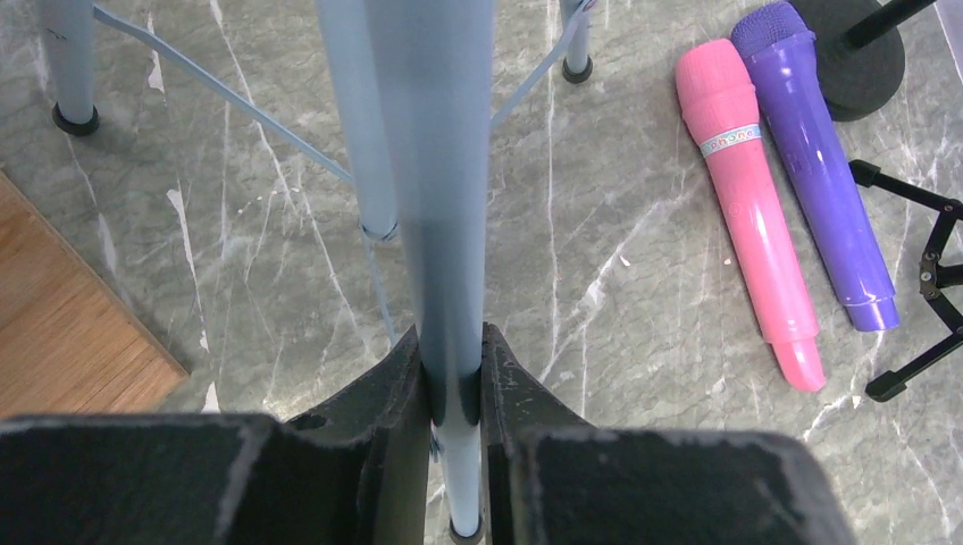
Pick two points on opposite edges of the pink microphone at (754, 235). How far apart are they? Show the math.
Actual size ≈ 23.2 cm
Edge pixels: (703, 44), (795, 388)
Apparent size = √((795 − 703)² + (388 − 44)²) = 356 px
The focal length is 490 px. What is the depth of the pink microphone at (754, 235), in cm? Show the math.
Distance from the camera = focal length × actual size ÷ apparent size = 490 × 23.2 ÷ 356 = 31.9 cm
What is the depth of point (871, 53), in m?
0.37
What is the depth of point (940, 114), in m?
0.40
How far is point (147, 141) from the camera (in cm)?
28.0
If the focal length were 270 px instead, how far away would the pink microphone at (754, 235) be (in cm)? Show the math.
Distance from the camera = focal length × actual size ÷ apparent size = 270 × 23.2 ÷ 356 = 17.6 cm
